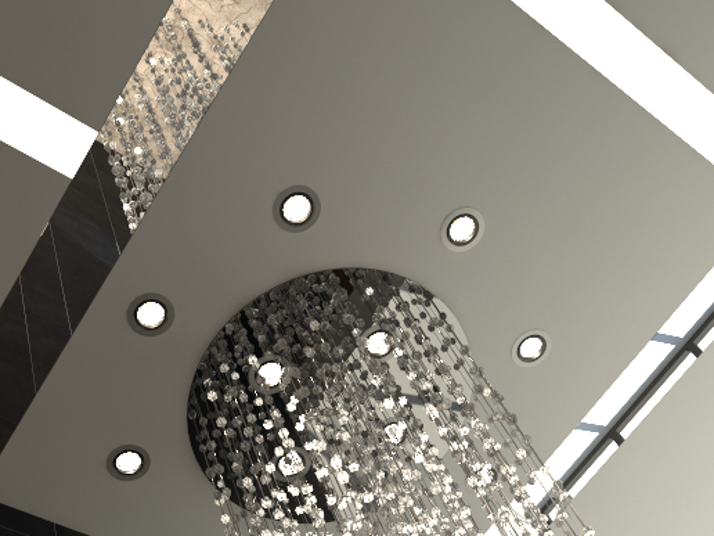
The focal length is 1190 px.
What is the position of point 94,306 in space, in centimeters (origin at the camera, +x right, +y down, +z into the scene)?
(-103, 15, 479)

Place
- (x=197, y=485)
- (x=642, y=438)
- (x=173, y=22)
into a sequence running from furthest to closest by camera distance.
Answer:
(x=642, y=438) > (x=197, y=485) > (x=173, y=22)

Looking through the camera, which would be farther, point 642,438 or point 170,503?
point 642,438

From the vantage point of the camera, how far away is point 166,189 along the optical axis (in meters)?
4.68

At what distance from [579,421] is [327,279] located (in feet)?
5.07

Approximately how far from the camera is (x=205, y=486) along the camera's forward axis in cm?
531

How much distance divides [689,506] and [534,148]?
230cm

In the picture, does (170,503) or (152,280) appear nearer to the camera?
(152,280)

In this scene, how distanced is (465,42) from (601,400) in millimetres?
1878

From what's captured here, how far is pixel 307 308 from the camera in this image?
5.05m

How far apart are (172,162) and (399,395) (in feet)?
4.27

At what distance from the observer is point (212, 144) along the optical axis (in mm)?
4652

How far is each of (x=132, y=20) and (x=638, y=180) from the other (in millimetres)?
2170

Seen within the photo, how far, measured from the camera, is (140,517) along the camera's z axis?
208 inches

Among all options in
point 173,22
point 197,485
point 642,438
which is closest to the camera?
point 173,22

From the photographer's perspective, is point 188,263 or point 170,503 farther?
point 170,503

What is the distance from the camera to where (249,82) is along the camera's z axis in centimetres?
460

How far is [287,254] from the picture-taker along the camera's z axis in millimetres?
4930

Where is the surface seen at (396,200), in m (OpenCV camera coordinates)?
(0.15, -0.25, 4.96)

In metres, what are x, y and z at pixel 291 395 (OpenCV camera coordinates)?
(-0.29, 0.55, 5.21)

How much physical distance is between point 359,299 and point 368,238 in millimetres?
265

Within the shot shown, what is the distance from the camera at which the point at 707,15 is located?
5.00m

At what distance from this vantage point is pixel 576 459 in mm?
5846
